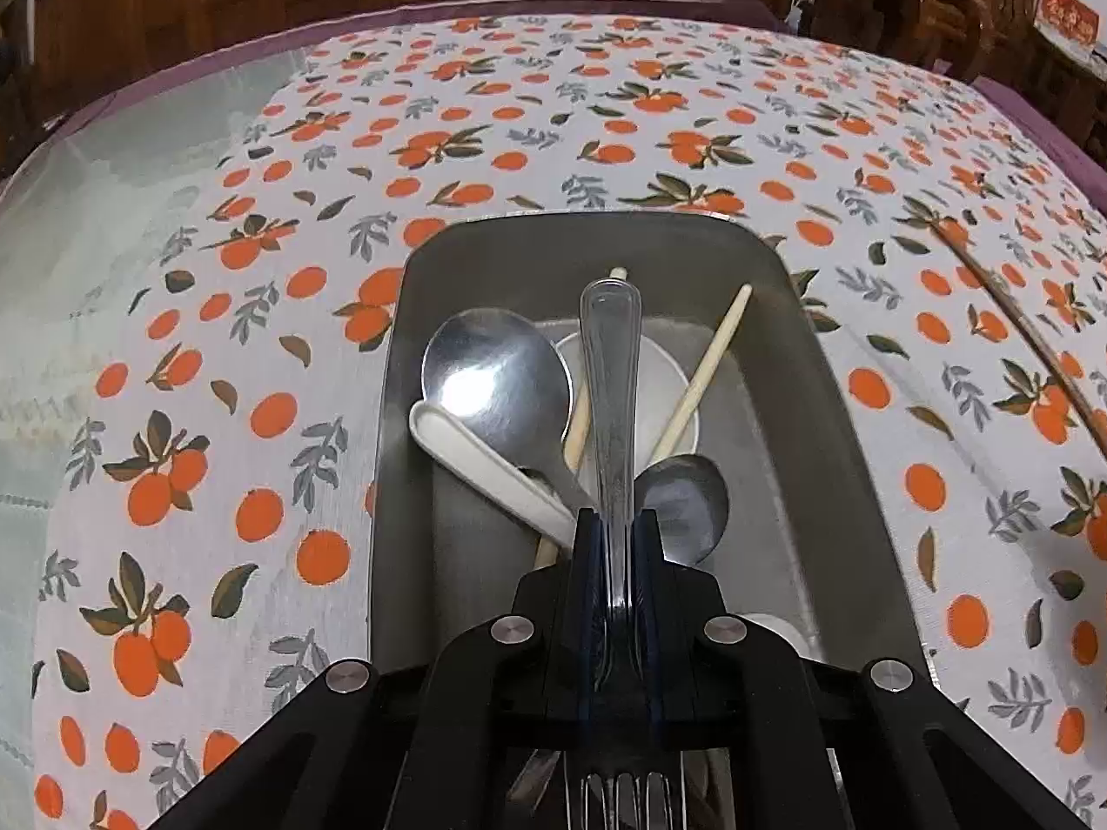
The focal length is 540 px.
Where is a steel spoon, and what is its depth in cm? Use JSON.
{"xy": [490, 368], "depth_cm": 14.9}
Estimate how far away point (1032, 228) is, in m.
0.324
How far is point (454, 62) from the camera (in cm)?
37.8
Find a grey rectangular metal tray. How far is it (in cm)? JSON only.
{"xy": [804, 552], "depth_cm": 16.2}
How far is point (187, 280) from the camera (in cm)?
21.5
